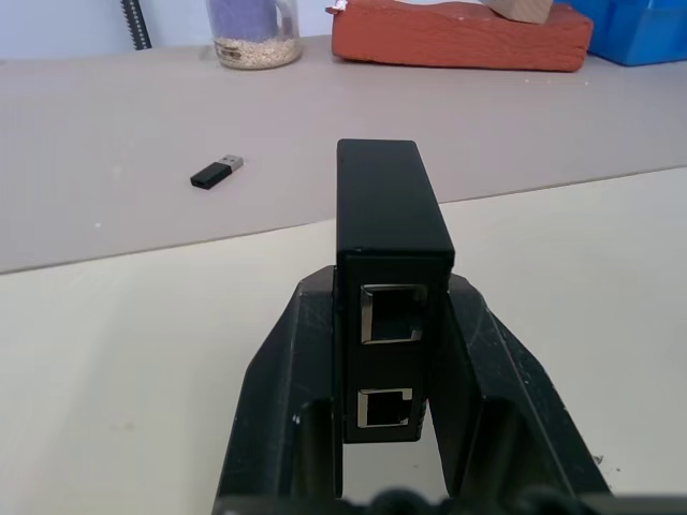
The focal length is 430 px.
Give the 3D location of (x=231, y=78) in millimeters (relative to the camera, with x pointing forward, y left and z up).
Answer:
(417, 110, 180)

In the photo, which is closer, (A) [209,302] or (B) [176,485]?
(B) [176,485]

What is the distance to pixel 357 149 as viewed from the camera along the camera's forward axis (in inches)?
3.74

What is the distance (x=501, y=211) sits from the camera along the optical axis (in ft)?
0.697

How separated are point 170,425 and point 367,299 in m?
0.095

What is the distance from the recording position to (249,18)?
387 mm

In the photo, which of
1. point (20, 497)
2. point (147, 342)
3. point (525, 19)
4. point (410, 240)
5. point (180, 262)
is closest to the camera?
point (410, 240)

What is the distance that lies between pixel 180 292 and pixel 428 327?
0.135m

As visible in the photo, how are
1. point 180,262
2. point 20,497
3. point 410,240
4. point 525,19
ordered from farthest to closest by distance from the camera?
point 525,19 → point 180,262 → point 20,497 → point 410,240

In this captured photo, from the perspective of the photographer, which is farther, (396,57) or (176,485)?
(396,57)

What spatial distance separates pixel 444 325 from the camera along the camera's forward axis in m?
0.074

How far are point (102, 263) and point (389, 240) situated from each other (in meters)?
0.178

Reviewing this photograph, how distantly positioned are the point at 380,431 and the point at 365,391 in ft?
0.042

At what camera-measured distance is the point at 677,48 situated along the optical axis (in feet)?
1.261

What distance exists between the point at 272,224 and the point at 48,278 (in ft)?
0.347

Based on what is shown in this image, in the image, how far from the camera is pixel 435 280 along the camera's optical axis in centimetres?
7.0

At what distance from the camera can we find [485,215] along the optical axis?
211mm

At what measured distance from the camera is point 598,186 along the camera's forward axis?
0.228 m

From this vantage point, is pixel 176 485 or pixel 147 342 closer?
pixel 176 485

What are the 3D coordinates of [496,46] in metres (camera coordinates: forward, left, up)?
(0.376, -0.138, 0.192)

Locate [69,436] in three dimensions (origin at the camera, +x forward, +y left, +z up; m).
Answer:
(0.131, 0.085, -0.055)

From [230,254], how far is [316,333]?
14.0 centimetres

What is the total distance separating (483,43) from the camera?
0.376 m
